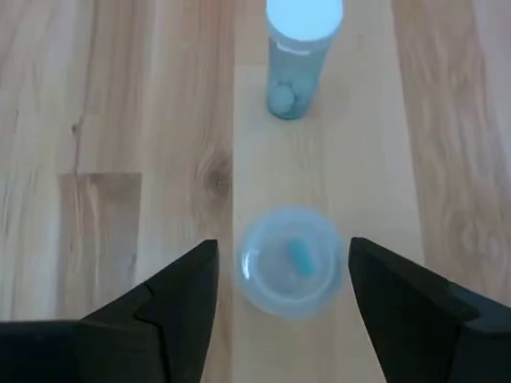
To get the tool pointing straight at the small bottle at x=305, y=20, which way do I go and by how much in centimeters?
right by 0.7, up by 7.1
Suppose you drive the end effector forward by 2 centimeters. Would you still come up short of the small bottle at x=305, y=20? (Y/N)
Y
